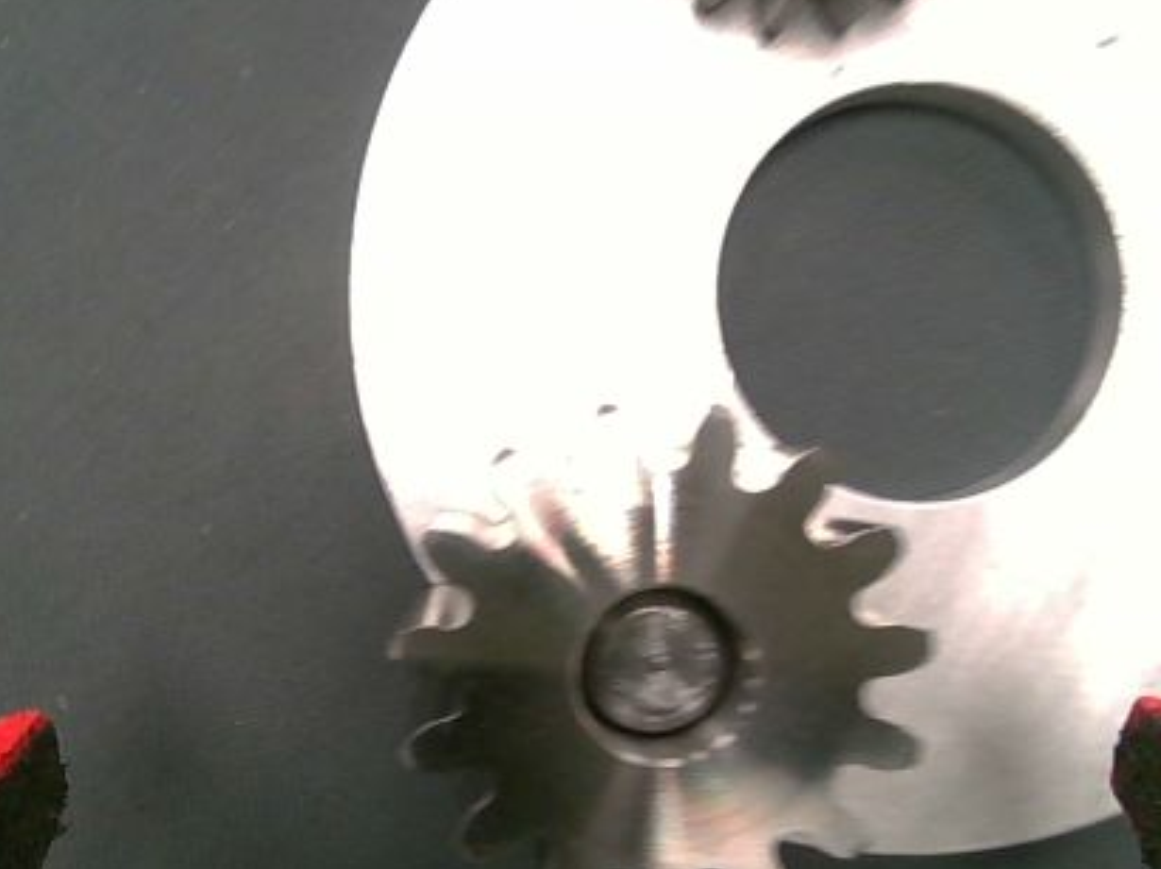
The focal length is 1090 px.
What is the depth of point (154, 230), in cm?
13.5
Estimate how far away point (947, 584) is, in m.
0.13
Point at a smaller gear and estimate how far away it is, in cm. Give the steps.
Location: (644, 646)
Endpoints: (507, 518), (842, 853)
Apparent size = √((842 − 507)² + (853 − 518)²) = 474 px
Actual size ≈ 4.4 cm
Depth = focal length × actual size ÷ apparent size = 1090 × 4.4 ÷ 474 = 10.1 cm
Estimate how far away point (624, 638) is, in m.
0.10
